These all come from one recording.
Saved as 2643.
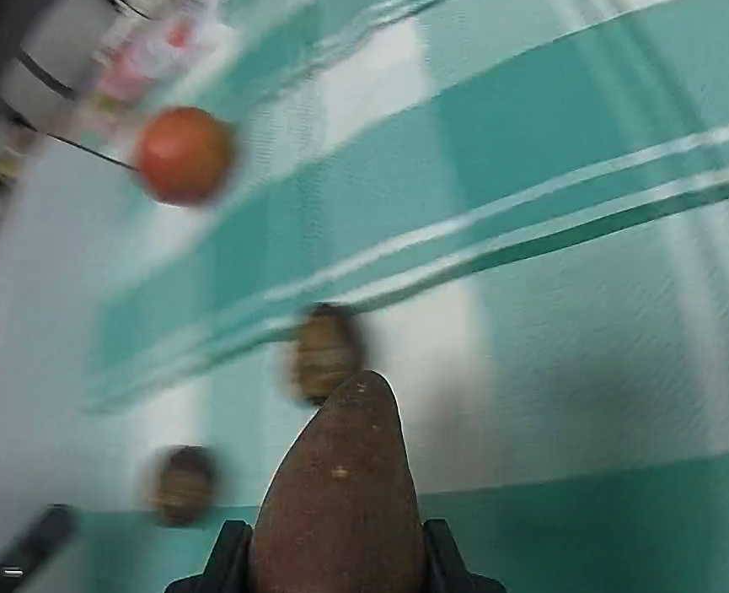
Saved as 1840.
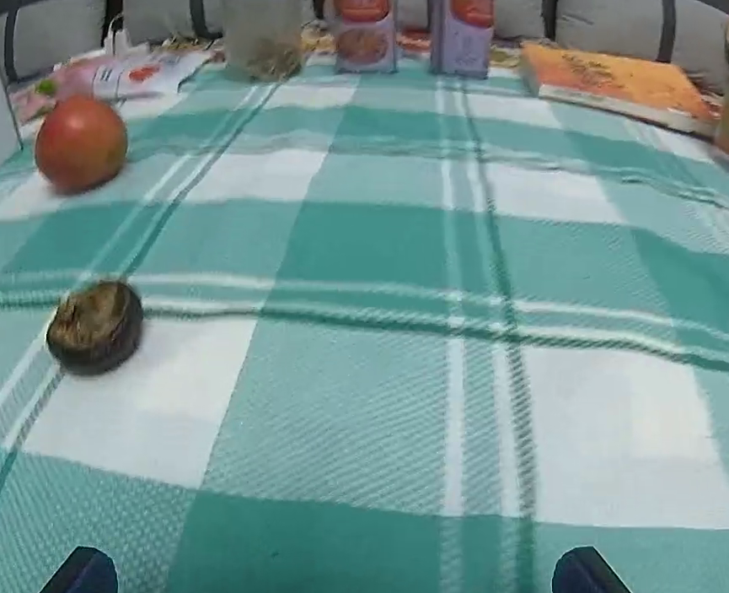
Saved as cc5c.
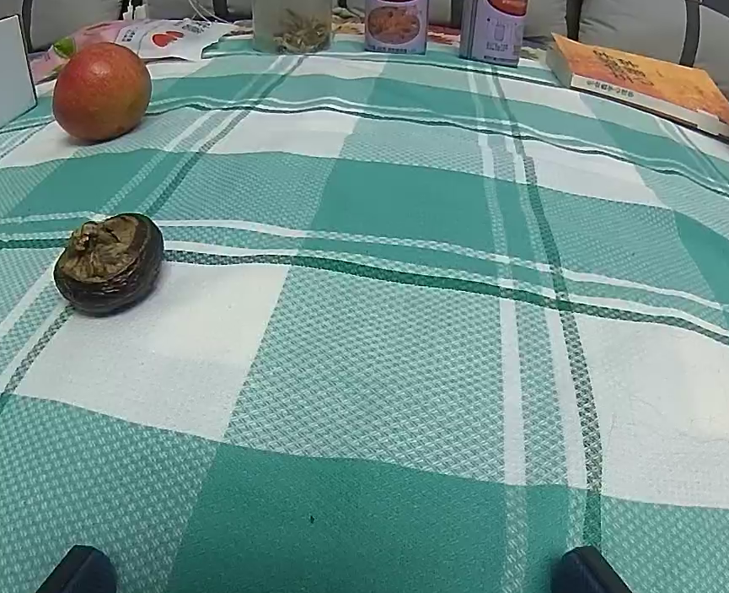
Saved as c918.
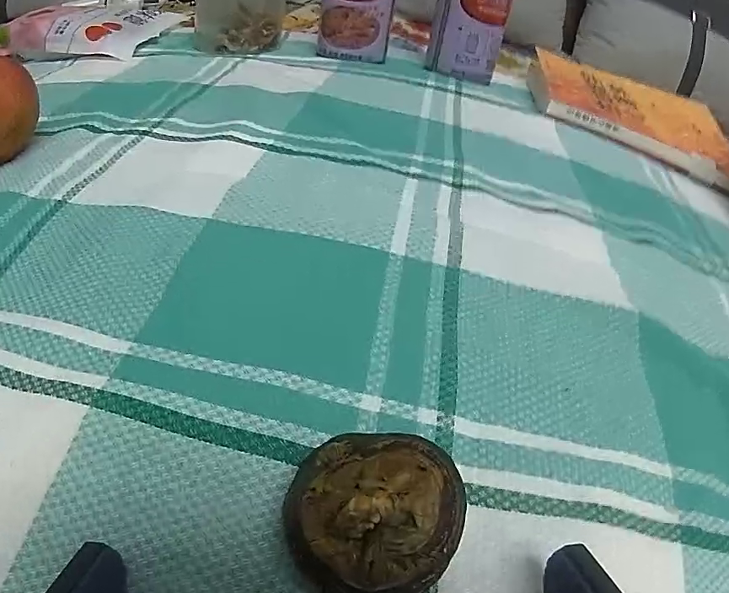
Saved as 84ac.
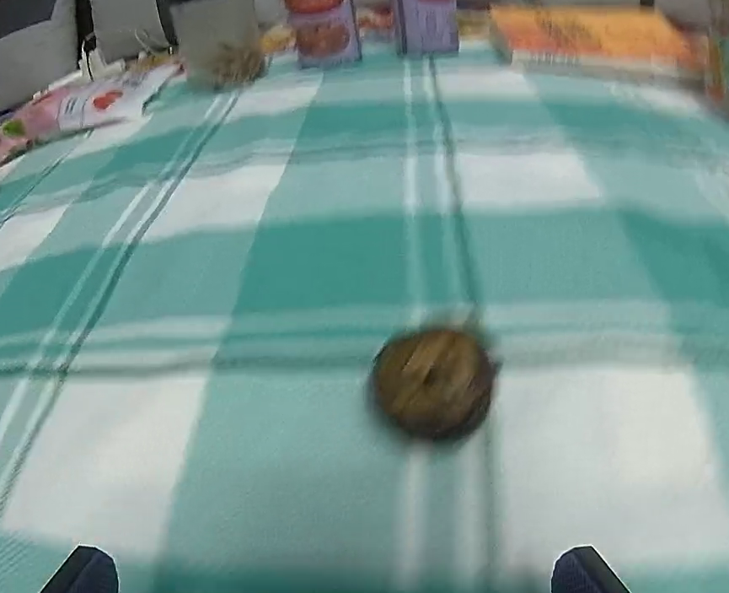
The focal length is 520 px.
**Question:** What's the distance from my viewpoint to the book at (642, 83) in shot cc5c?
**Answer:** The depth is 43.8 centimetres.

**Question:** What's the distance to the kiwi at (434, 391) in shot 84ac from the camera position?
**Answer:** Approximately 14.4 centimetres.

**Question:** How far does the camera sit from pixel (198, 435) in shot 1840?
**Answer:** About 15.8 centimetres from the camera.

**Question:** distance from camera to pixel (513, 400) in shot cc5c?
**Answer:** It's about 14.2 centimetres away.

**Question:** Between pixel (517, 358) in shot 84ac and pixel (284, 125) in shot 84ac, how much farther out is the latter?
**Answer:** Depth difference is 19.7 centimetres.

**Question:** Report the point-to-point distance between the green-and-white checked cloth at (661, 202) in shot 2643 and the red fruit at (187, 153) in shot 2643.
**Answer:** It comes to 25.2 centimetres.

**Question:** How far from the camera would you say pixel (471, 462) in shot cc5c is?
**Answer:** Roughly 12.5 centimetres.

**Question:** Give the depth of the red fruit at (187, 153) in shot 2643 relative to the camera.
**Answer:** Estimated at 29.3 centimetres.

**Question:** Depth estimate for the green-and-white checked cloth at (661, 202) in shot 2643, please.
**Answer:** Estimated at 15.2 centimetres.

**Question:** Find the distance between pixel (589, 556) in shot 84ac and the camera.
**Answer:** 9.3 centimetres or so.

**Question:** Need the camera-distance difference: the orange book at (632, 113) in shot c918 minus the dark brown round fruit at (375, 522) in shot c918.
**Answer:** by 30.7 centimetres

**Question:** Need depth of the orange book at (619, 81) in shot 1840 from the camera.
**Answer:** Looks like 47.2 centimetres.

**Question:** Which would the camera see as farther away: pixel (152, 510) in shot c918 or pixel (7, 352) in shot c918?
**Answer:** Pixel (7, 352) in shot c918 is the farther one.

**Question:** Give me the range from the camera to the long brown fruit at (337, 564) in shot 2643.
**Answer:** That's 8.5 centimetres.

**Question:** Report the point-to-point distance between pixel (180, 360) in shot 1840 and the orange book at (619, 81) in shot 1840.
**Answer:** They're about 51.4 centimetres apart.

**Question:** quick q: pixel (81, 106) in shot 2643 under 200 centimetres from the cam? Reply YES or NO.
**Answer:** YES

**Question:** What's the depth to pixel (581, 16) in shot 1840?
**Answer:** Pixel (581, 16) in shot 1840 sits about 110.0 centimetres away.

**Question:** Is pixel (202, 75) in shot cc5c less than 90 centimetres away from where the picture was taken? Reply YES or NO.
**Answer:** YES

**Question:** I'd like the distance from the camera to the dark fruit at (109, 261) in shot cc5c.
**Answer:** About 15.7 centimetres from the camera.

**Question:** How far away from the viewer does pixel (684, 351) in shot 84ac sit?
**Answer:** 16.7 centimetres from the camera.

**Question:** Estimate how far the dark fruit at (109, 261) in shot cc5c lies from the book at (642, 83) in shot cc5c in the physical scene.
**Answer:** Looks like 50.2 centimetres.

